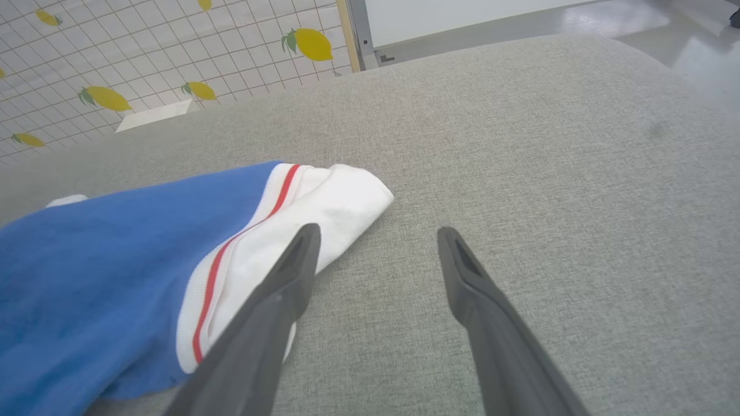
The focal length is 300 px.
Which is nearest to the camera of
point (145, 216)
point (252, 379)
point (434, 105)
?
point (252, 379)

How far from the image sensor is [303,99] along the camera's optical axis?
318mm

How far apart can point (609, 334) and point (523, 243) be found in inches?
2.30

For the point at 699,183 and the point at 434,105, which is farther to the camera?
the point at 434,105

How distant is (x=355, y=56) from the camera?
0.783m

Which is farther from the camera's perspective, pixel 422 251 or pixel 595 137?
pixel 595 137

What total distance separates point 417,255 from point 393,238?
1.9 cm

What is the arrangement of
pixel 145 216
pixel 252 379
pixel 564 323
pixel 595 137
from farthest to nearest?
pixel 595 137 → pixel 145 216 → pixel 564 323 → pixel 252 379

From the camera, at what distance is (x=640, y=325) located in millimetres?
143

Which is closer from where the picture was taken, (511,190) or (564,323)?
(564,323)

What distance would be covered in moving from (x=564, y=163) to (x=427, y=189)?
0.320ft

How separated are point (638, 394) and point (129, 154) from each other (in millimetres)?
437

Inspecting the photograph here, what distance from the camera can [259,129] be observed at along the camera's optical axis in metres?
0.288

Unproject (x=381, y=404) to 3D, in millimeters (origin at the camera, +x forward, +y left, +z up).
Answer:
(139, -6, -93)

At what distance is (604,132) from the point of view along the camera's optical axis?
0.220 meters

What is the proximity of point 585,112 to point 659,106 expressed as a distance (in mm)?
60

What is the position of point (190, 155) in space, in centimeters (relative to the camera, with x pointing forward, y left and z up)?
(27.7, 16.9, 5.0)

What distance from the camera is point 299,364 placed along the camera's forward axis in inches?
6.05

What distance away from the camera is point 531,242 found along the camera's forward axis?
0.572ft

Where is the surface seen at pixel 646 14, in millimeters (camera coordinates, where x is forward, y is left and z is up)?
(916, -902, 631)

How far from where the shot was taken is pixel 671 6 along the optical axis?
3.040 feet

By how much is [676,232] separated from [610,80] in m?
0.161

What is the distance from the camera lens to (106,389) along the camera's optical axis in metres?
0.149
